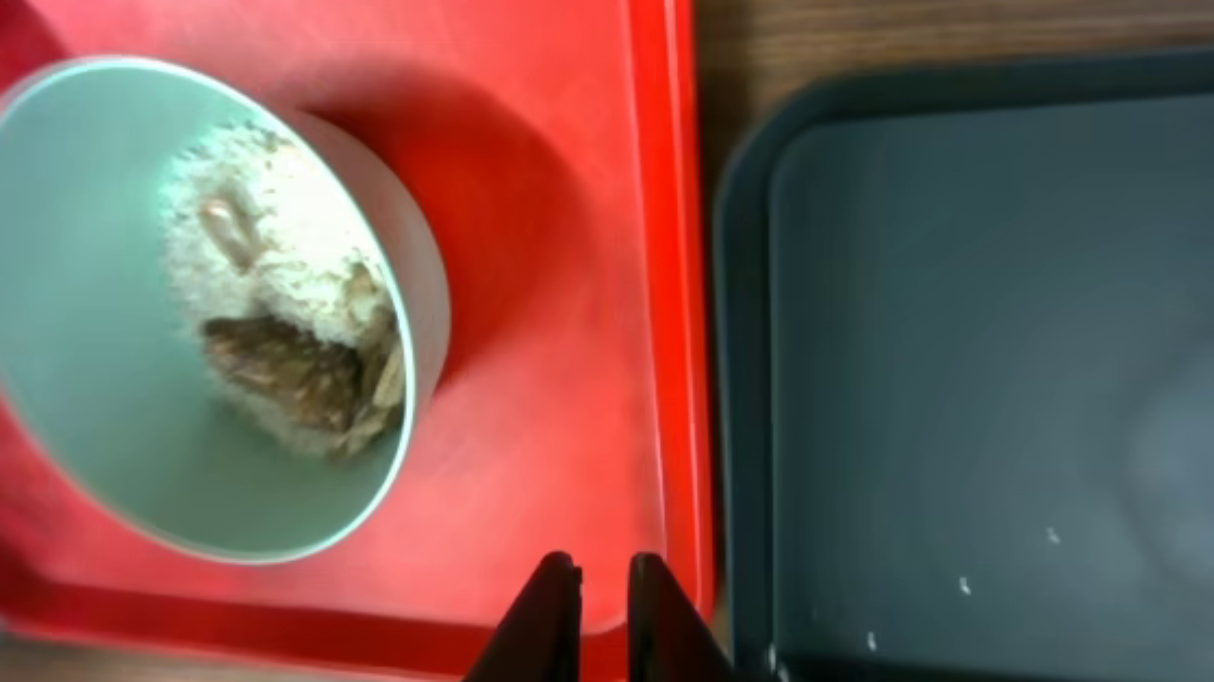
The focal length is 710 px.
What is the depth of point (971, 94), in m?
0.146
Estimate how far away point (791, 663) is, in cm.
20.1
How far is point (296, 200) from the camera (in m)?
0.174
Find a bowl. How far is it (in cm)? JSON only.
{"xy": [90, 352], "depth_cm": 18.3}
